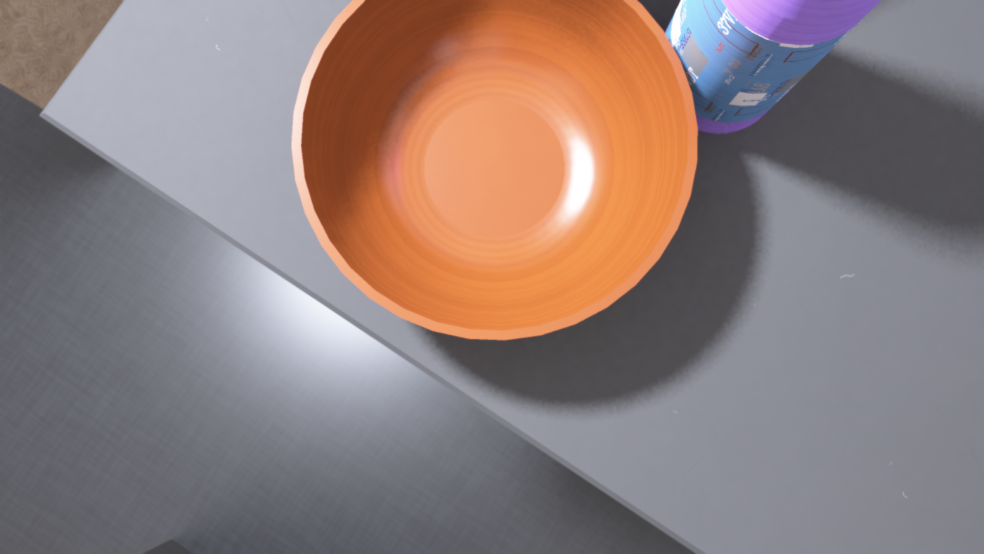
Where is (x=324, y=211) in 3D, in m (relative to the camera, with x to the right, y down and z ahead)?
(-0.055, -0.021, 0.299)

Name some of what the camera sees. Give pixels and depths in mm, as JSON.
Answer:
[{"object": "bowl", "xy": [494, 157], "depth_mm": 338}]

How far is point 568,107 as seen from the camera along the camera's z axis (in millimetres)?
338

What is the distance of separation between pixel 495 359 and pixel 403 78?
107mm

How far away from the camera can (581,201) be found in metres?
0.335

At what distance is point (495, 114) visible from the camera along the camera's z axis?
339 millimetres

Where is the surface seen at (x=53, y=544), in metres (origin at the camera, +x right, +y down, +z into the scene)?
(-0.505, 0.308, 1.051)

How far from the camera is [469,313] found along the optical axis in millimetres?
305

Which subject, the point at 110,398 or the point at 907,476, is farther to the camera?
the point at 110,398

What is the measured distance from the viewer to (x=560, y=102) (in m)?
0.339

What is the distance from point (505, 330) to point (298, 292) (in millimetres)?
829

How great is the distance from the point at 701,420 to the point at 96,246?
94.0 centimetres

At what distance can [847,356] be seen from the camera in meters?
0.333

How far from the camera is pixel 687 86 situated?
0.972 feet

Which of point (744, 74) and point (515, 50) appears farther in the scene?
point (515, 50)

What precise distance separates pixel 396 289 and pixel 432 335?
0.037 m

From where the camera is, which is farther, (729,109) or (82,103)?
(82,103)

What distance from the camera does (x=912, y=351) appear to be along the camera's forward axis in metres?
0.334
